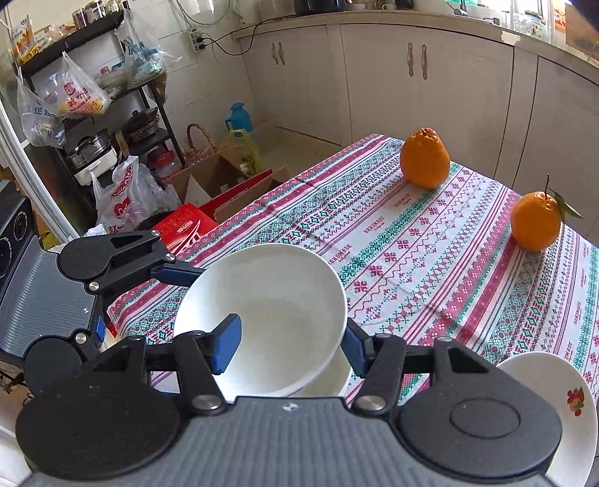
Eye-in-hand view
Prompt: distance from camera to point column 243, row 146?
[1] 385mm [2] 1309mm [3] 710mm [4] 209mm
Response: [2] 1309mm

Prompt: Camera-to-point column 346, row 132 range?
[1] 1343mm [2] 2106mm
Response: [1] 1343mm

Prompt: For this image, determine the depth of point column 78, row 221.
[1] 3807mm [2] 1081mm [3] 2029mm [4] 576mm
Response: [2] 1081mm

